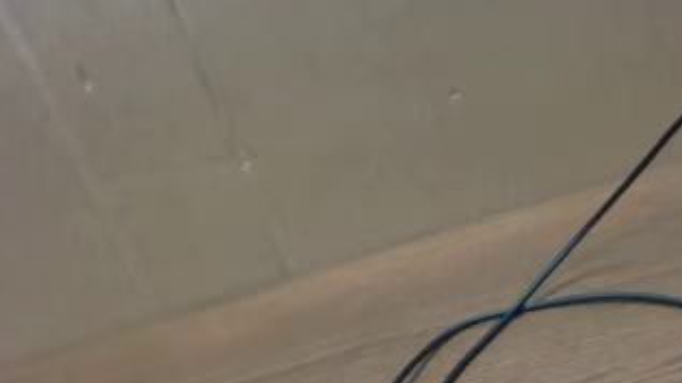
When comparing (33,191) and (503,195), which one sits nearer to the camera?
(503,195)

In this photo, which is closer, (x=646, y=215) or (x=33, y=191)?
(x=646, y=215)

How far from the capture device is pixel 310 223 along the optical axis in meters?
0.65

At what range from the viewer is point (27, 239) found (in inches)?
26.94

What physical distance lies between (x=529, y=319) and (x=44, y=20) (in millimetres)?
460

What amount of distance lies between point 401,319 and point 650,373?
0.20 m

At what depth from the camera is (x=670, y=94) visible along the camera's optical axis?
569mm

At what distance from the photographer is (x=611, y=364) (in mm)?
374

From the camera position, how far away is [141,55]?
24.17 inches

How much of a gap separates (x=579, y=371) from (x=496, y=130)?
10.41 inches

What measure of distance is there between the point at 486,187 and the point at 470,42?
124mm

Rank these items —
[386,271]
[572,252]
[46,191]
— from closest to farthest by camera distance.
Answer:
[572,252], [386,271], [46,191]

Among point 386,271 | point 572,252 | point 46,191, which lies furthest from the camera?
point 46,191

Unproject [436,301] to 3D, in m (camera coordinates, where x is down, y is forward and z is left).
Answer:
(0.082, 0.514, -0.071)

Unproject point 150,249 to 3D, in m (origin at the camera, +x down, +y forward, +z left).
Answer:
(0.056, 0.673, 0.178)

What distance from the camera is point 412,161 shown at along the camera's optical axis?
613 mm

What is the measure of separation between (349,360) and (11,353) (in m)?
0.42

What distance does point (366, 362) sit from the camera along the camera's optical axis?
1.557 ft

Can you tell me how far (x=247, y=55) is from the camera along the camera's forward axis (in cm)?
60.2

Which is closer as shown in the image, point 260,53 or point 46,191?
point 260,53

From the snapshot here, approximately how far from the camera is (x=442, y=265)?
56.7cm

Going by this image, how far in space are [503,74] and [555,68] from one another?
0.138 feet

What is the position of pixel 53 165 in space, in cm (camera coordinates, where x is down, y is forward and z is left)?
(-2.2, 65.7, 25.8)
